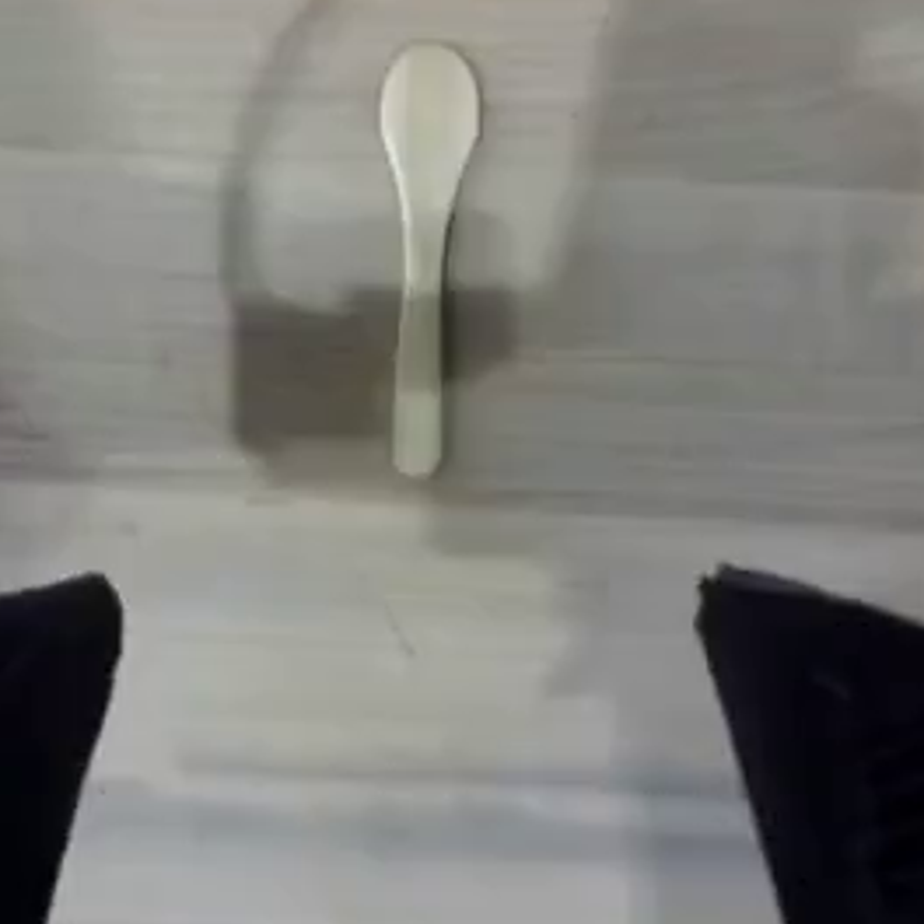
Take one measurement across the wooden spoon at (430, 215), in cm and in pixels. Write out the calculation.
Actual size: about 11.0 cm
Opposite edges: (430, 43), (430, 474)
Size in the image = 474 - 43 = 431 px
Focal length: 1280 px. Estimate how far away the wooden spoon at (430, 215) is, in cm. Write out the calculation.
Distance = focal length * actual size / size in the image = 1280 * 11.0 / 431 = 32.7 cm
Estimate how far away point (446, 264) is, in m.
0.335
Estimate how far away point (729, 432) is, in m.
0.347
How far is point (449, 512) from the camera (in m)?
0.357
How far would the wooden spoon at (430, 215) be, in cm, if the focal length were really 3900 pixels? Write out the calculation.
Distance = focal length * actual size / size in the image = 3900 * 11.0 / 431 = 99.5 cm
